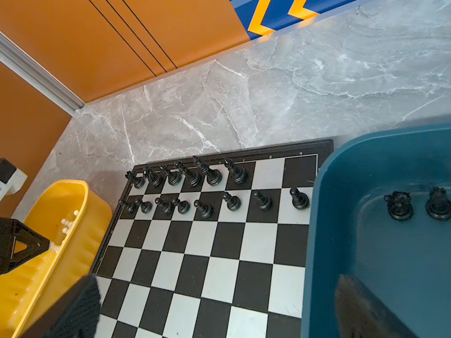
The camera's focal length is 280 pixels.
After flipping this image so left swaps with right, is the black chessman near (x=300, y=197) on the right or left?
Left
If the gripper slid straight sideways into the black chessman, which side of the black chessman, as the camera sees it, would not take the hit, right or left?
Right
